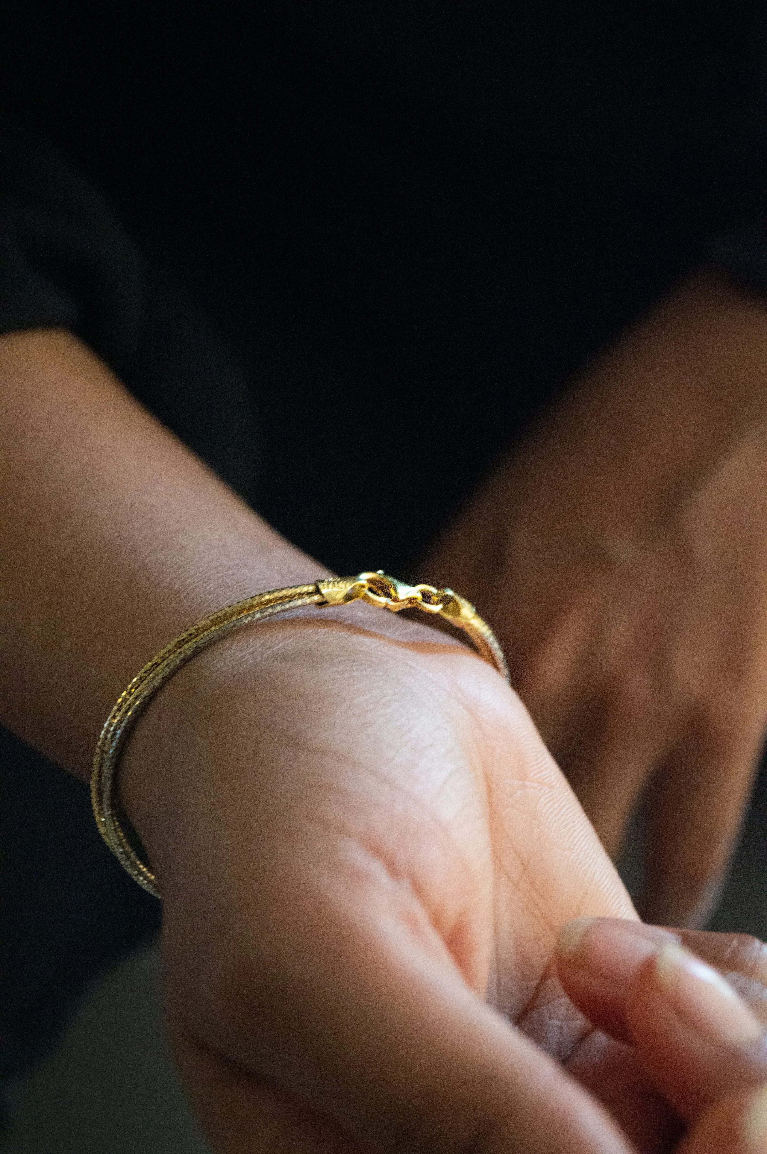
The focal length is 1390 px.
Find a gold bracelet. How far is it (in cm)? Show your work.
Pixel: (225, 625)
Endpoints: (94, 767), (451, 591)
Apparent size = sqrt((451 - 94)^2 + (767 - 591)^2) = 398 px
Actual size: about 5.6 cm
Distance from the camera = focal length * actual size / apparent size = 1390 * 5.6 / 398 = 19.6 cm
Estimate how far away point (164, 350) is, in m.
0.253
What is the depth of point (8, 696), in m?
0.213
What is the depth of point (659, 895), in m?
0.261
